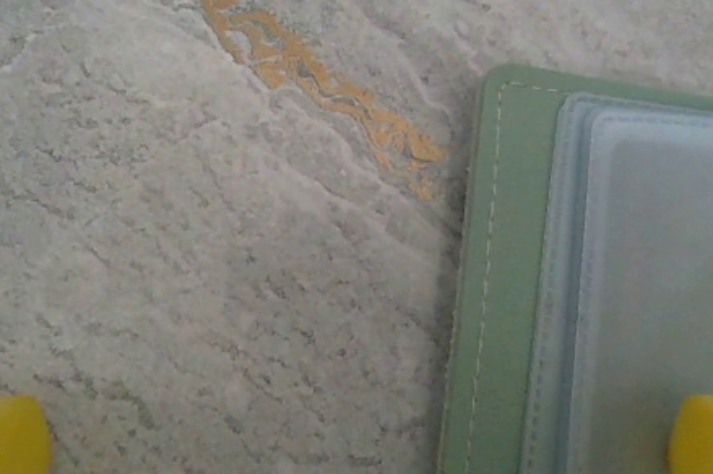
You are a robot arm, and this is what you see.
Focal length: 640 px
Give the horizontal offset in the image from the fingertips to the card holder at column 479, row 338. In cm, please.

Right 1.9 centimeters.

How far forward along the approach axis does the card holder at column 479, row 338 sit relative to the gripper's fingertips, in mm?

12 millimeters.

